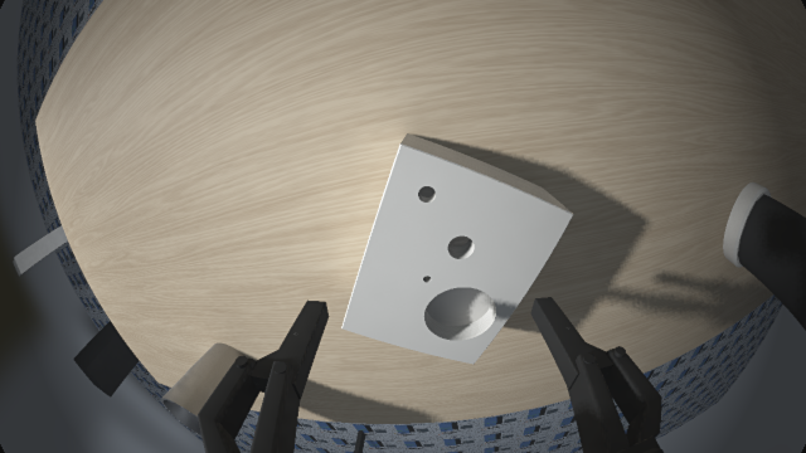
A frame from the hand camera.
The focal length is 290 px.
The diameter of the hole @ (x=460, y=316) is 3.9 cm.
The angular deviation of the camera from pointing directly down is 25°.
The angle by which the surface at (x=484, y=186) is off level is 0°.
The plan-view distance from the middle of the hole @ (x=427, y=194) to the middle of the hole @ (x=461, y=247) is 3.0 cm.
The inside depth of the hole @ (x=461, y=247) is 1.3 cm.
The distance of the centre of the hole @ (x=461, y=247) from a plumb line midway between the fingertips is 2.2 cm.
